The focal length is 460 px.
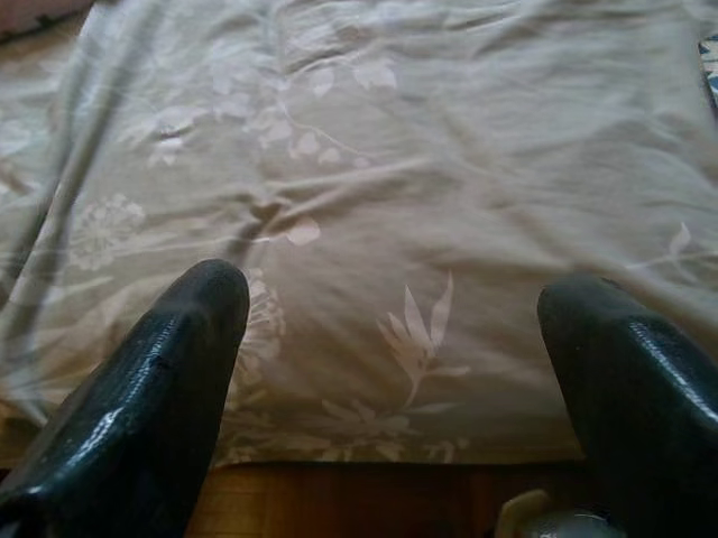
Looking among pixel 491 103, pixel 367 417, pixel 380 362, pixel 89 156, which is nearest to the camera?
pixel 380 362

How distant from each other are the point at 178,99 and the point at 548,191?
0.29 meters

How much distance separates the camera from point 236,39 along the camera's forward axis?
1.294 ft

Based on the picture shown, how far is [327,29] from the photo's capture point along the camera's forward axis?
0.38 meters

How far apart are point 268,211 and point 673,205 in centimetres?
25.1

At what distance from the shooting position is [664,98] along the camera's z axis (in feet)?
0.99

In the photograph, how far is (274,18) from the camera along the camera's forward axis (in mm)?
401

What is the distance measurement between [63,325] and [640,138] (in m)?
0.40

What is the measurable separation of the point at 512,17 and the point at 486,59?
52mm

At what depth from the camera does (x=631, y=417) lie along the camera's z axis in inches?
2.69

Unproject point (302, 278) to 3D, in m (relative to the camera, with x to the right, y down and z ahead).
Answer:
(-0.035, 0.006, 0.280)

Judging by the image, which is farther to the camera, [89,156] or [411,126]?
[89,156]

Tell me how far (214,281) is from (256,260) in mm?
204

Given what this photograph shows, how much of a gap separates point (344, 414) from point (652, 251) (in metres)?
0.21

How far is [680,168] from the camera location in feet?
0.90

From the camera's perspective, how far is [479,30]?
356mm

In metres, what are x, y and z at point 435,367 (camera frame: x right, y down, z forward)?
(0.045, 0.058, 0.264)

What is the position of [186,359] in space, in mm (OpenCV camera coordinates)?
(-26, 13, 67)

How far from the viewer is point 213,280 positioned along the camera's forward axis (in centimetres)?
9.1

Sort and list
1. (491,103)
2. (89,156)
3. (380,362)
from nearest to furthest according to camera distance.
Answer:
(380,362) < (491,103) < (89,156)

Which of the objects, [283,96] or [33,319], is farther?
[283,96]

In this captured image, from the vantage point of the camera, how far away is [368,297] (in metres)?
0.27

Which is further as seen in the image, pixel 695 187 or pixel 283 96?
pixel 283 96
